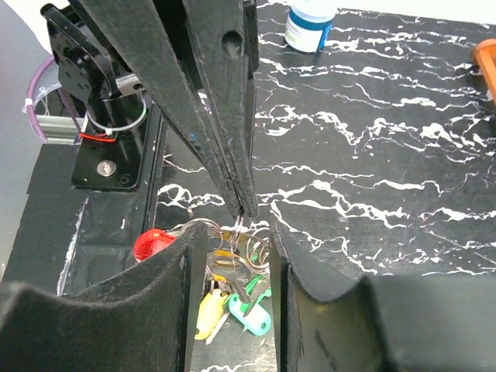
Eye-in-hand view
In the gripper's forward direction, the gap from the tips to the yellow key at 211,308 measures 3.0 cm.
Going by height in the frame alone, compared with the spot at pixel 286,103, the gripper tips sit lower.
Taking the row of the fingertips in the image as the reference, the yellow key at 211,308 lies below it.
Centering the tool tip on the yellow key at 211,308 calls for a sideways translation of 3.0 cm left.
